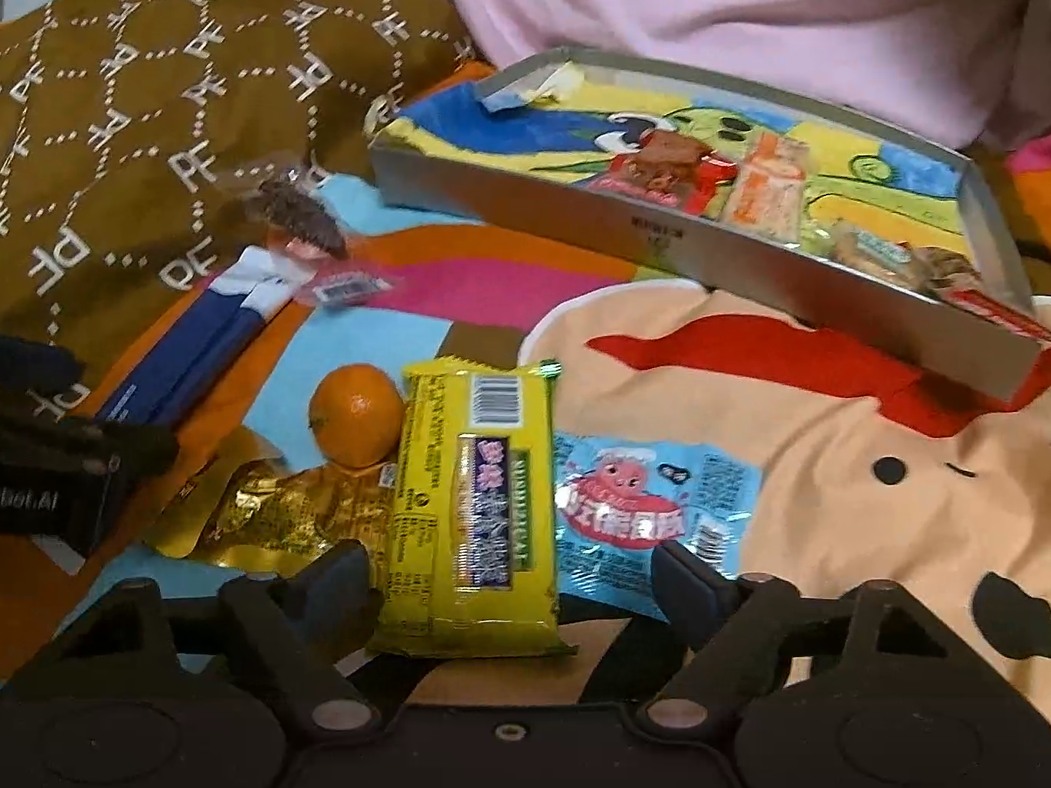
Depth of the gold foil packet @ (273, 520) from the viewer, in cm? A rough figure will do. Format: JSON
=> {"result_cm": 18}
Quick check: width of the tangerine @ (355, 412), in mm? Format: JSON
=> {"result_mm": 35}
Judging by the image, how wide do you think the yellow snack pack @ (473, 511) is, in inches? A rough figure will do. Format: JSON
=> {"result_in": 2}
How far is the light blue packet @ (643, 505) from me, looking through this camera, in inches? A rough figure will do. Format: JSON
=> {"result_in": 7}
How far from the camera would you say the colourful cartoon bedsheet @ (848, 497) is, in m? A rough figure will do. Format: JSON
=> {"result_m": 0.17}
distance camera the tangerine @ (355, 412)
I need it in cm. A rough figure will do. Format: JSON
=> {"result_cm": 19}
